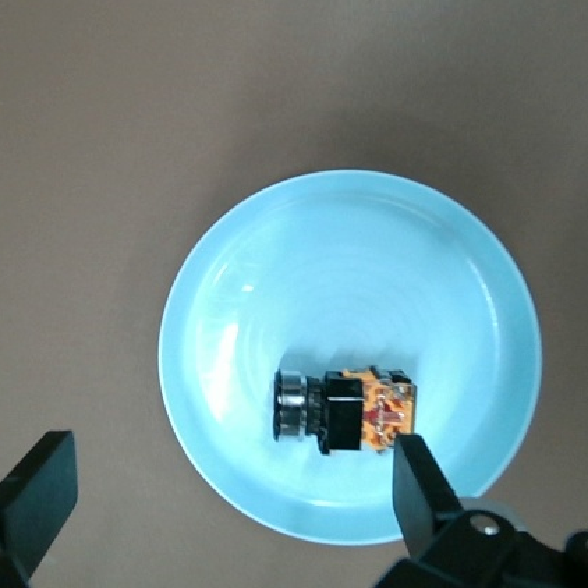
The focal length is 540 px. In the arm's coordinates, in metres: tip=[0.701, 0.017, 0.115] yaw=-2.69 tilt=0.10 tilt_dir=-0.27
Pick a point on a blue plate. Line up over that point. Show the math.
Blue plate: at (375, 269)
Spot straight below the gripper: (264, 374)
Gap right in the image ~ 0.057 m
Gap up in the image ~ 0.053 m
Image right, in the arm's axes = (cos(yaw), sin(yaw)) = (cos(-2.69), sin(-2.69)) = (-0.900, -0.436)
Image up, in the arm's axes = (-sin(yaw), cos(yaw)) = (0.436, -0.900)
Move = gap right * image right + gap up * image up = 0.057 * (-0.900, -0.436) + 0.053 * (0.436, -0.900) = (-0.028, -0.073) m
New position = tip + move = (0.701, 0.017) + (-0.028, -0.073) = (0.673, -0.056) m
Length of the move = sqrt((-0.028)**2 + (-0.073)**2) = 0.078 m
Already lined up (within 0.02 m)? 0.078 >= 0.02, so no
